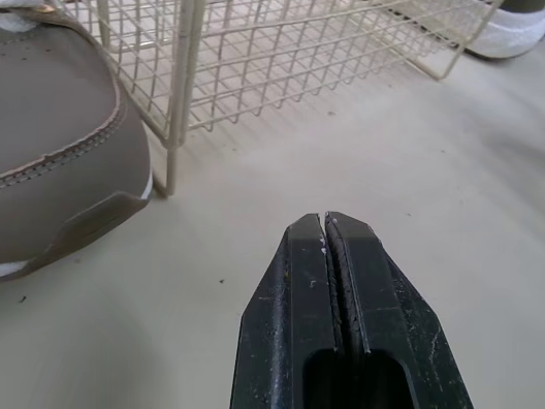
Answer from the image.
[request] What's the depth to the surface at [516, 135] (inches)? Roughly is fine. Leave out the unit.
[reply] 11
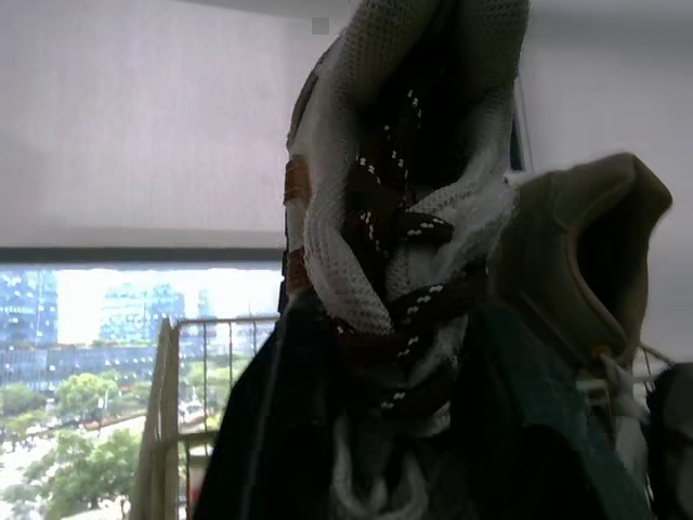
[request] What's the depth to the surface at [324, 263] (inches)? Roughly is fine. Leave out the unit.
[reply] 3
